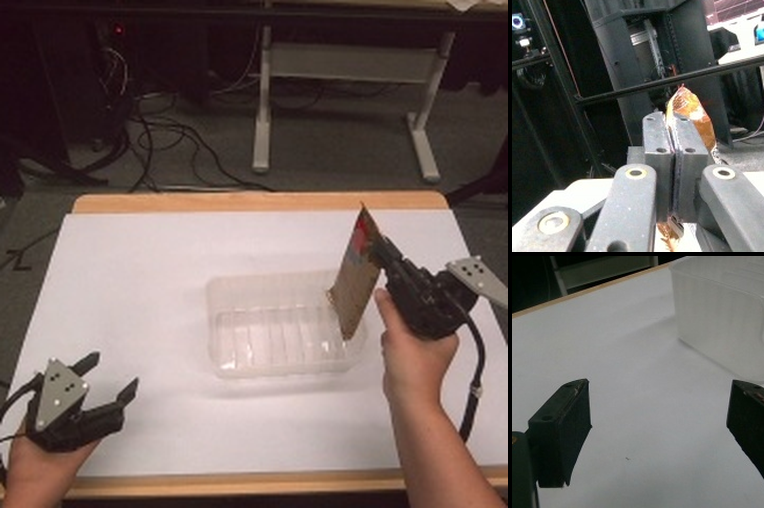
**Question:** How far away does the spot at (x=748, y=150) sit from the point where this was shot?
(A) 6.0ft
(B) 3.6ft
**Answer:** A

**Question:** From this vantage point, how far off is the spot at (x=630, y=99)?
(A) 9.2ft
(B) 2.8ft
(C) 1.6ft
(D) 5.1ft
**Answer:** D

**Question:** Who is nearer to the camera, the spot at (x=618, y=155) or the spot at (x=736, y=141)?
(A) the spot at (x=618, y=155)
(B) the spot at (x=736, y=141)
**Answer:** A

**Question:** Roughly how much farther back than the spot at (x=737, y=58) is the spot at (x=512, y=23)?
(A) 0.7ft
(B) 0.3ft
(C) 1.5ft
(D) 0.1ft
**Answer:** A

